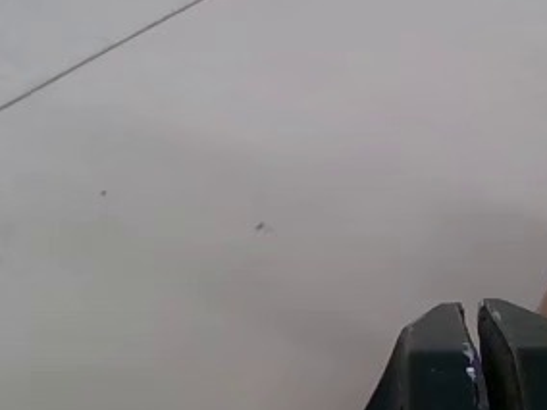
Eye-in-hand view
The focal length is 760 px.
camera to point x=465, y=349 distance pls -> 7.3 centimeters.
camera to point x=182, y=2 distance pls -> 26.0 centimeters.
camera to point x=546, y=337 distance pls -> 7.4 centimeters.
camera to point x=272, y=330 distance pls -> 16.6 centimeters.
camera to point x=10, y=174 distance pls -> 19.7 centimeters.
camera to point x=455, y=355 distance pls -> 7.2 centimeters.
